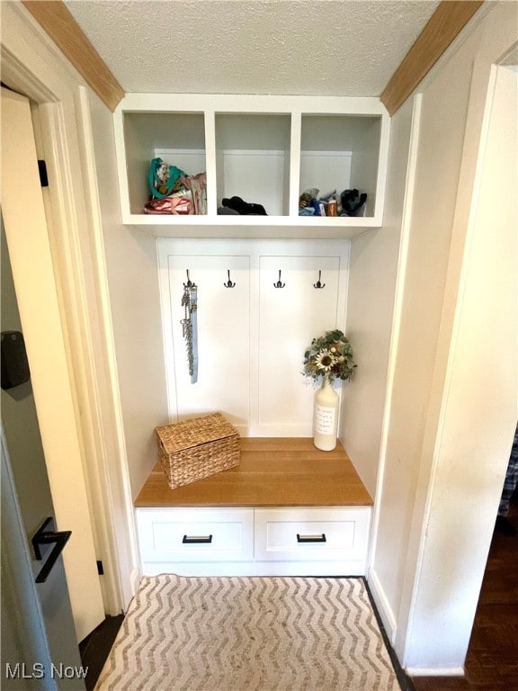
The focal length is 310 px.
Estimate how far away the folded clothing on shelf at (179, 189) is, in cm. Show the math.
Endpoints: (147, 186), (206, 186)
Actual size ≈ 26.8 cm
Size in pixels = 206 - 147 = 59 px
Depth = focal length * actual size / size in pixels = 310 * 26.8 / 59 = 140.8 cm
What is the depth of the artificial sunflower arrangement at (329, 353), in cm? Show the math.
Endpoints: (302, 365), (356, 365)
Actual size ≈ 29.7 cm
Size in pixels = 356 - 302 = 54 px
Depth = focal length * actual size / size in pixels = 310 * 29.7 / 54 = 170.5 cm
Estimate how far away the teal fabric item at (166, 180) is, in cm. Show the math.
Endpoints: (158, 157), (158, 199)
Actual size ≈ 19.2 cm
Size in pixels = 199 - 157 = 42 px
Depth = focal length * actual size / size in pixels = 310 * 19.2 / 42 = 141.7 cm
